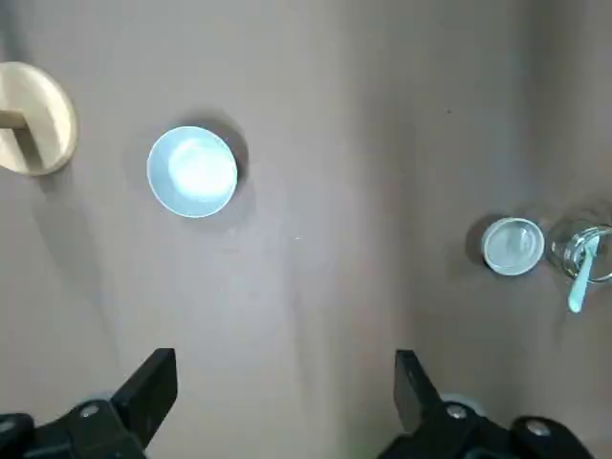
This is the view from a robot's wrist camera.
the small bowl at (192, 169), width
Answer in centimetres. Number only.
12.2

What's the z-distance of the small bowl at (192, 169) from the camera in centimetres? Number only.
52.7

